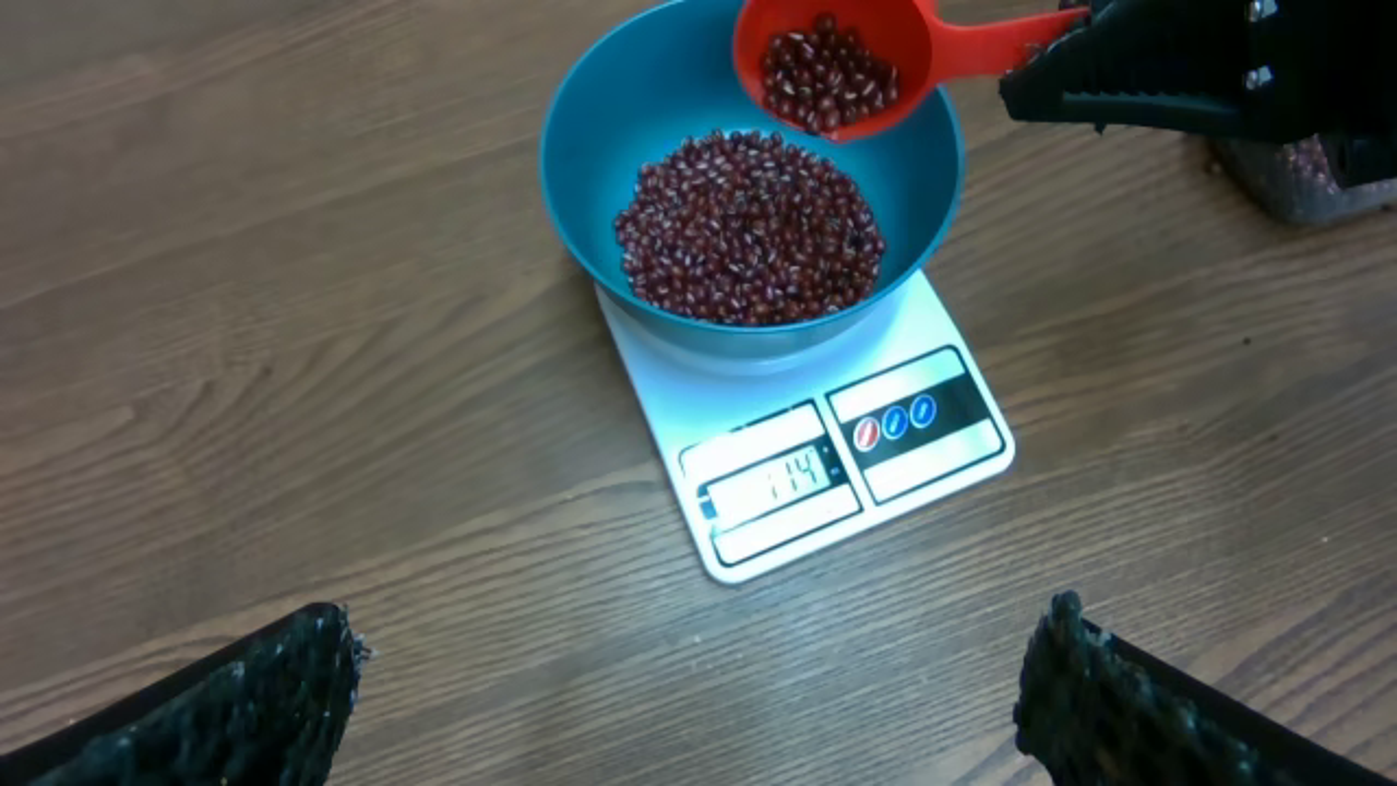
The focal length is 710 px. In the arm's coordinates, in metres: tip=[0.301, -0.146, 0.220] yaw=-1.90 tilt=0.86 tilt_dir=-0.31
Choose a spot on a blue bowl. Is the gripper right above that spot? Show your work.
Blue bowl: pixel (572, 186)
Spot straight below the gripper: (706, 680)
Gap right in the image ≈ -0.058 m
Gap up in the image ≈ 0.194 m
Image right, in the arm's axes = (cos(yaw), sin(yaw)) = (cos(-1.90), sin(-1.90)) = (-0.323, -0.946)
Image up, in the arm's axes = (-sin(yaw), cos(yaw)) = (0.946, -0.323)
Move = gap right × image right + gap up × image up = -0.058 × (-0.323, -0.946) + 0.194 × (0.946, -0.323) = (0.202, -0.008) m
Target = tip + move = (0.301, -0.146) + (0.202, -0.008) = (0.503, -0.154) m
Length of the move = √(0.202² + (-0.008)²) = 0.202 m
Lined up (within 0.02 m)? 0.202 ≥ 0.02, so no
